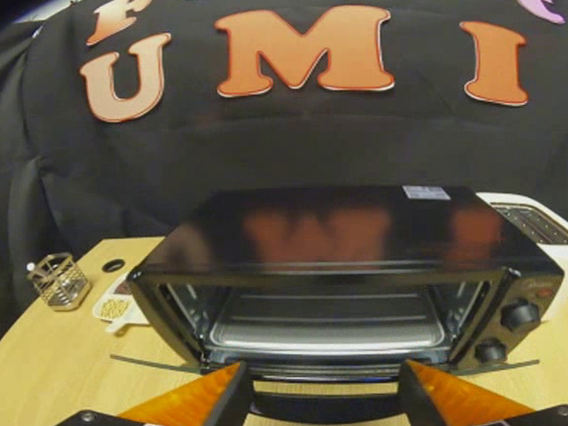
Question: Compute the norm of the vector from the spot at (446, 139) to the spot at (335, 84). Give it in cm.
Answer: 30.7 cm

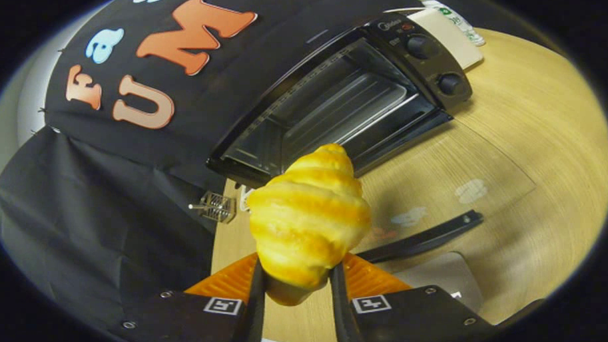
Question: Compute the norm of the vector from the spot at (188, 199) to the golden croissant at (309, 216). Give it in cm.
Answer: 99.8 cm

